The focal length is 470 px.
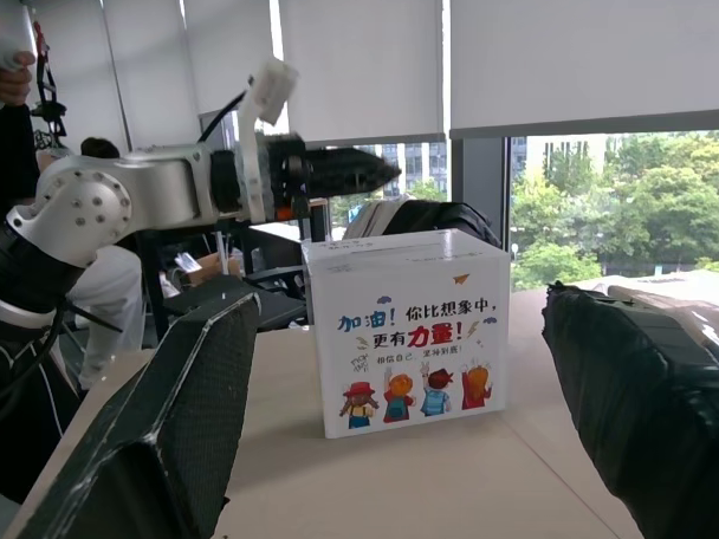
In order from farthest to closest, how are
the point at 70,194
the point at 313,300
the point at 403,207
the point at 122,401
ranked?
the point at 403,207 > the point at 313,300 > the point at 70,194 > the point at 122,401

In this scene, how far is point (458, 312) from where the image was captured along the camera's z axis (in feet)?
1.234

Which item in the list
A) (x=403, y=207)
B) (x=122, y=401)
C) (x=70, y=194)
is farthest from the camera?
(x=403, y=207)

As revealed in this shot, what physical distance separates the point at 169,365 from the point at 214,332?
0.033 feet

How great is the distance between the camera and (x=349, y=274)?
14.01 inches

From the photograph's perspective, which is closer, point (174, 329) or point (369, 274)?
point (174, 329)

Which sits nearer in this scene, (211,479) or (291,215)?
(211,479)

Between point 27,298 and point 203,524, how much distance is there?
0.311m

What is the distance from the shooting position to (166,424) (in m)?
0.060

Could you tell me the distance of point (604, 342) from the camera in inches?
3.08

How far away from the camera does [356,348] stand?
14.38 inches

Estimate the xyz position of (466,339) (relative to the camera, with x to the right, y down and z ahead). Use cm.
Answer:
(8.7, 5.8, 38.2)

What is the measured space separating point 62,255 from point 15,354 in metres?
0.086

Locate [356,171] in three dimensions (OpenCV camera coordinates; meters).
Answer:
(-0.002, -0.076, 0.367)

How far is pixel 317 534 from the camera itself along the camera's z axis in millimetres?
303

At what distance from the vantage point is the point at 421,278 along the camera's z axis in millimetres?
366

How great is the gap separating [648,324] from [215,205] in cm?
32.0

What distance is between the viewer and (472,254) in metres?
0.383

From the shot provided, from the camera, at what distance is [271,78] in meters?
0.304

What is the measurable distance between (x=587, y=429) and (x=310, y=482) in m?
0.306

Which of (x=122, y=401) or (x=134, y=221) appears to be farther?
(x=134, y=221)

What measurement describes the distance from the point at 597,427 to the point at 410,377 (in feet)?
1.010

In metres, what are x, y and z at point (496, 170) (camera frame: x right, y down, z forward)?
(0.298, -0.215, 1.019)
